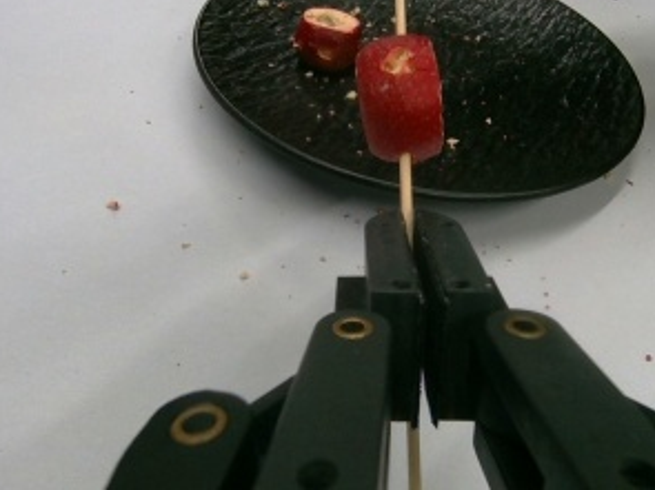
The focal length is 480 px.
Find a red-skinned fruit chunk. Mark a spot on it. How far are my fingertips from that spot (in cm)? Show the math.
Where the fingertips would meet: at (399, 256), depth ≈ 11.4 cm
Red-skinned fruit chunk: at (398, 67), depth ≈ 10.4 cm
Forward = object depth - fingertip depth = 10.4 - 11.4 = -1.0 cm
Right of the fingertips ≈ -0.1 cm
Down from the fingertips ≈ -4.1 cm
Straight-line distance = √(forward² + right² + down²) = √((-1.0)² + (-0.1)² + (-4.1)²) = 4.2 cm
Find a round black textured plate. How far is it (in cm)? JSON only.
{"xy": [542, 92], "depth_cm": 23.2}
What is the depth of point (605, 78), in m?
0.232
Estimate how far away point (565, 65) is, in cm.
24.4
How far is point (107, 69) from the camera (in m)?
0.223
